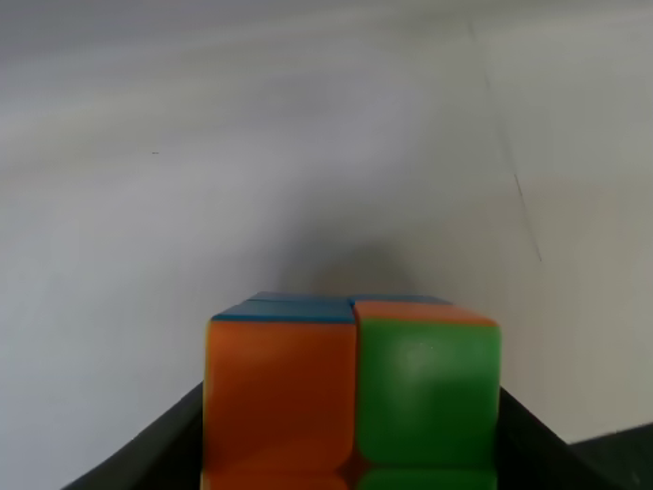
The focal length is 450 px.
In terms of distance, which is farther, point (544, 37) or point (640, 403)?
point (544, 37)

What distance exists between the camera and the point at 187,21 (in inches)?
7.06

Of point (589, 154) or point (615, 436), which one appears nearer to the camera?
point (615, 436)

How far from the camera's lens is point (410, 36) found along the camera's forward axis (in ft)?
0.577

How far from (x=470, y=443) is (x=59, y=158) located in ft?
0.539

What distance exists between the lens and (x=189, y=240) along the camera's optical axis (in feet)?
0.516

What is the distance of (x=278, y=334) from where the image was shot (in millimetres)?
83

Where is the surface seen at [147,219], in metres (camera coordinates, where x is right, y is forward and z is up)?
(-0.062, 0.159, 0.009)

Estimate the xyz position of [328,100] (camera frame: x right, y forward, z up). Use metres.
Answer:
(0.001, 0.170, 0.055)

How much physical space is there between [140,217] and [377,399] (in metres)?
0.114

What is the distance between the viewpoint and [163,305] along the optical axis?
15.2 cm

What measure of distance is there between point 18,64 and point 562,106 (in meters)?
0.209

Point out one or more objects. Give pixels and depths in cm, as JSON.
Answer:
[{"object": "cube", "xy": [347, 381], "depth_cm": 8.4}]

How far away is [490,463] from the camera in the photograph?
8.3cm

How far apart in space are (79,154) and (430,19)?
0.144 metres

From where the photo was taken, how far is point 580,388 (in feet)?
0.466

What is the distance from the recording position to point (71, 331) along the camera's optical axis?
150 millimetres
